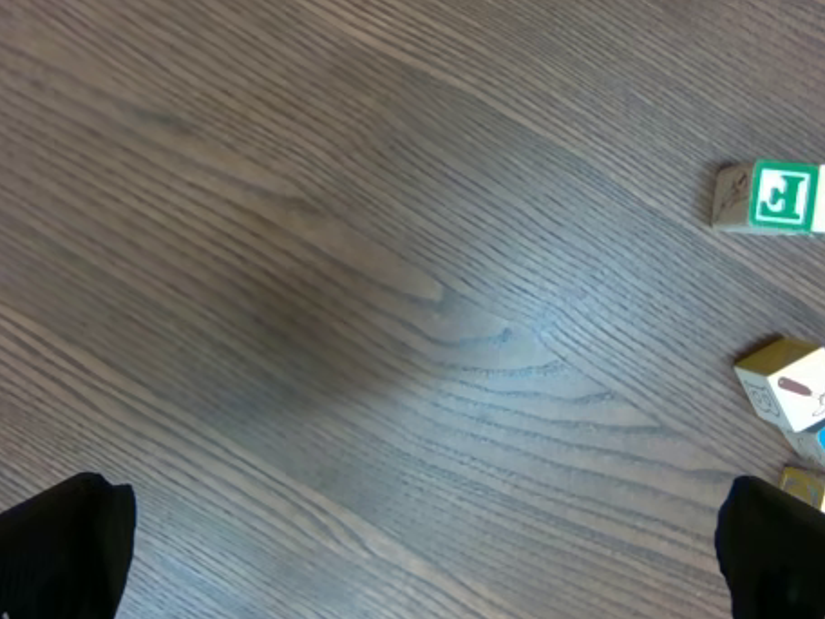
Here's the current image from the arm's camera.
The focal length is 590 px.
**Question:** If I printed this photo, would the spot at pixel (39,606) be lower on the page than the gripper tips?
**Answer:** Yes.

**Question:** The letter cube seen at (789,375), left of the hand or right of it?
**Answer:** Right.

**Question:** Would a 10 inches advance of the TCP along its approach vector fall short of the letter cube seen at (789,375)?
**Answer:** No.

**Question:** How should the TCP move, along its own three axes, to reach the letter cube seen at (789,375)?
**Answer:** 7.0 inches right / 3.0 inches down / 6.2 inches forward.

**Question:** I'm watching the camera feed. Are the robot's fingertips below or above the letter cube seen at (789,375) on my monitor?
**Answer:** Below.

